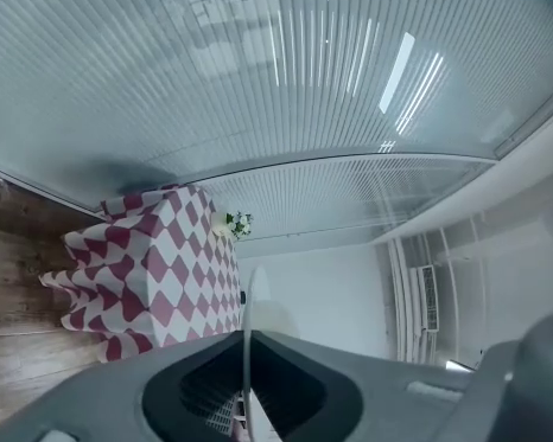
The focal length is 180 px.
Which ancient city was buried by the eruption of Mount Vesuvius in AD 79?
Pompeii
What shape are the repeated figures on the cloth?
They are diamond-shaped.
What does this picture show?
It shows a tilted wide-angle view of a room with ribbed glass panels and a table covered by a patterned cloth, seen from just behind a gripper.
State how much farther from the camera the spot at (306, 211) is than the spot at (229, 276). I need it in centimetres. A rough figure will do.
34 cm
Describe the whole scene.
The view is turned sideways and looks into a room with ribbed, see-through glass panels and a wooden floor. A table draped in a pink and white diamond-patterned cloth stands by the glass, with a small bunch of flowers near it. Dark and grey parts of the gripper fill the lower edge of the photo.
